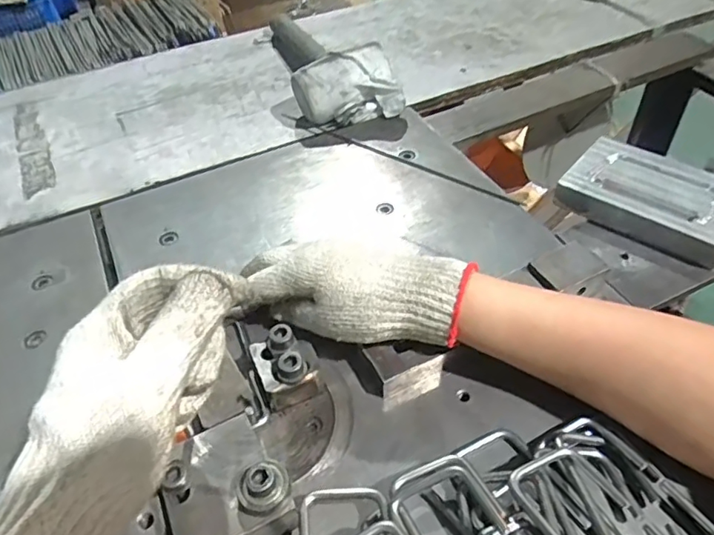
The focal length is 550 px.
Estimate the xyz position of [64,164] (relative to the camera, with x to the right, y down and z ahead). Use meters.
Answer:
(-0.318, -0.112, 0.607)

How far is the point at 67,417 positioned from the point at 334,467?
16.8 cm

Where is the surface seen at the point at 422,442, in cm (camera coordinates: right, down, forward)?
(4.3, 11.4, 35.7)

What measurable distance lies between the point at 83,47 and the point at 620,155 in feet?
4.907

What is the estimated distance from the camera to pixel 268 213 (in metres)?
0.532

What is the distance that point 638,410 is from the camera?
1.046 ft

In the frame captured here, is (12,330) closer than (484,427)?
No

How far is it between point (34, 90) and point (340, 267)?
61.2 centimetres

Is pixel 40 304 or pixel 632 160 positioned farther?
pixel 632 160

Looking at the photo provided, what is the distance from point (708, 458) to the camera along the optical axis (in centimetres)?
30.6

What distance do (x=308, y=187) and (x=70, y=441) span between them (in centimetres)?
36.3

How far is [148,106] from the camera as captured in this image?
69.3 centimetres

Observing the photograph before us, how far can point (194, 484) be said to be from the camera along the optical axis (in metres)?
0.319

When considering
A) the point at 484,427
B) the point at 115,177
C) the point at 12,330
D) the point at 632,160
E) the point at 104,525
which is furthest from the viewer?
the point at 115,177

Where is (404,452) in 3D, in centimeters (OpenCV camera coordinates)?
(3.1, 11.9, 35.2)

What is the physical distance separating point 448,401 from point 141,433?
0.678 feet

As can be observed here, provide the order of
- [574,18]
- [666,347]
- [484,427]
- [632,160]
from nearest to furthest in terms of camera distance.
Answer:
1. [666,347]
2. [484,427]
3. [632,160]
4. [574,18]

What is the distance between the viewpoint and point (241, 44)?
0.802 m

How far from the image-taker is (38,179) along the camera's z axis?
1.939 feet

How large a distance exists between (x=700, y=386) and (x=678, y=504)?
0.235ft

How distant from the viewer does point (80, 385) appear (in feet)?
0.799

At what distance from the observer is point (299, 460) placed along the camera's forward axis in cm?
35.6
